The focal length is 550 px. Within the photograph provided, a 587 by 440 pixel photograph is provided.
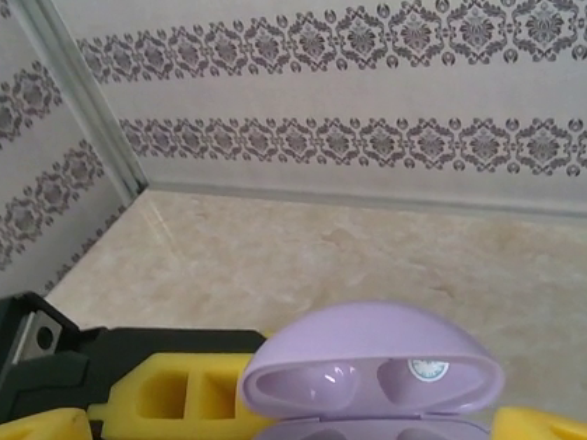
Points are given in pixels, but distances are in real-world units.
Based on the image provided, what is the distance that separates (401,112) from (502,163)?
0.125 meters

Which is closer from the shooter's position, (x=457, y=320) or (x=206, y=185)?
(x=457, y=320)

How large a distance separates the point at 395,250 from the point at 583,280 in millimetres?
192

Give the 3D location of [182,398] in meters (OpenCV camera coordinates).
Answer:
(-0.024, 0.038, 0.118)

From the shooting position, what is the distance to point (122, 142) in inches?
34.90

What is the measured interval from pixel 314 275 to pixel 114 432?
1.732 ft

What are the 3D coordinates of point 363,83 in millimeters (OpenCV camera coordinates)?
(79, -155, 628)

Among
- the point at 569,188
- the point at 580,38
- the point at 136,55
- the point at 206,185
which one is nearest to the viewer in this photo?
the point at 580,38

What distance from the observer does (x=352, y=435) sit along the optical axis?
9.9 cm

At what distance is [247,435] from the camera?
0.107 metres

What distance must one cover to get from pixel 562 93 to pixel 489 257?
6.95 inches

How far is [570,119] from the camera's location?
549mm

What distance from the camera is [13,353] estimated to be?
5.29 inches

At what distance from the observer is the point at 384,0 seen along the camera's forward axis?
55.2 cm

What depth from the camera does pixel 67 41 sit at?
782mm

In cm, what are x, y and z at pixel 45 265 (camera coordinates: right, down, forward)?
(-37.0, 6.8, 81.5)

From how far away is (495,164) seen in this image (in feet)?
2.036

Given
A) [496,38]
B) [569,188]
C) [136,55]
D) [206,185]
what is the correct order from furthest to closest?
[206,185], [136,55], [569,188], [496,38]

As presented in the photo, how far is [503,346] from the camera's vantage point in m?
0.494

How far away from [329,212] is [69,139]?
42.0 centimetres

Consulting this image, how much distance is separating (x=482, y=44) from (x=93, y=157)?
1.997 feet

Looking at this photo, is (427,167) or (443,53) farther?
(427,167)

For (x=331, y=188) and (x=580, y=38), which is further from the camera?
(x=331, y=188)
